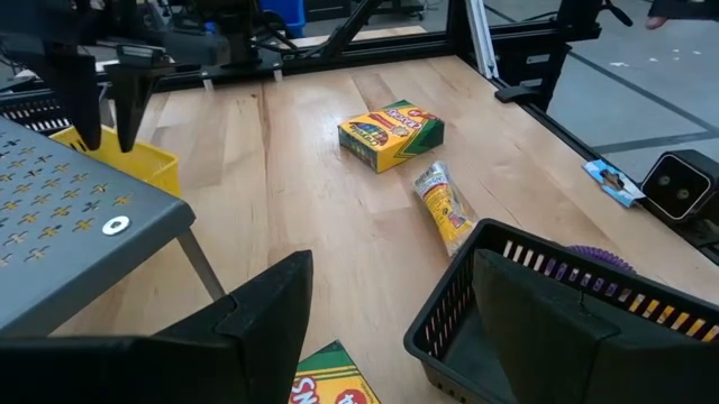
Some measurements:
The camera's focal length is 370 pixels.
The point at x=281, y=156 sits 41.1 cm from the camera.
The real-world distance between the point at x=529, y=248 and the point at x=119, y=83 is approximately 30.9 cm.
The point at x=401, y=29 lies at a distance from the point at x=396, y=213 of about 51.1 cm.
